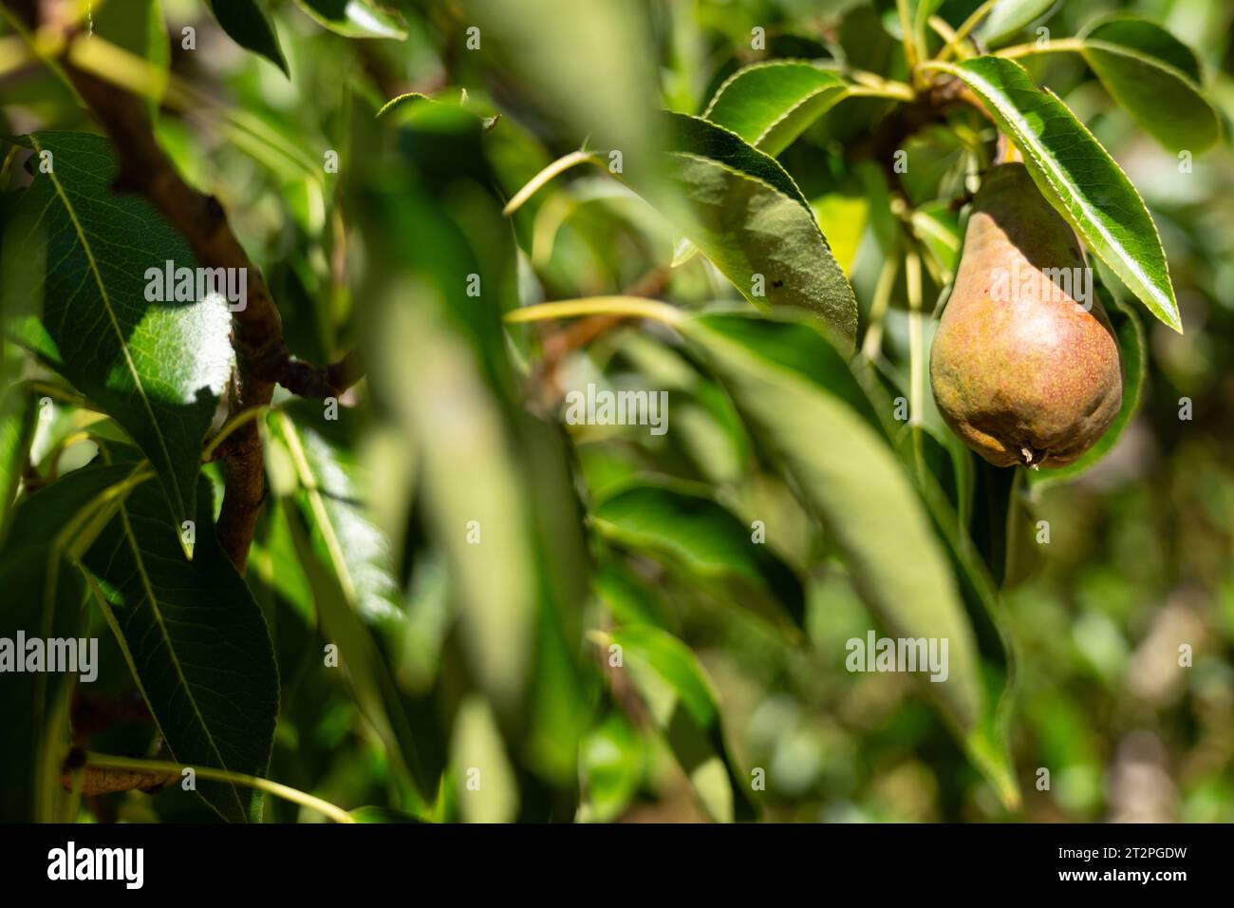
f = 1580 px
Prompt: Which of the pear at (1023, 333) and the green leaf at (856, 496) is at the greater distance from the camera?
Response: pear

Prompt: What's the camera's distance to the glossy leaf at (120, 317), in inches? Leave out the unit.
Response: 15.1

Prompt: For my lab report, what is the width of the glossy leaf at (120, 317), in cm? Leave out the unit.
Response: 4.7

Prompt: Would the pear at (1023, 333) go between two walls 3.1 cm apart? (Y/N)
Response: N.

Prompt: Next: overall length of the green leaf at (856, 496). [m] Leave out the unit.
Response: 0.109

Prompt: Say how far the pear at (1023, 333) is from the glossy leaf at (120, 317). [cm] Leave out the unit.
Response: 22.3

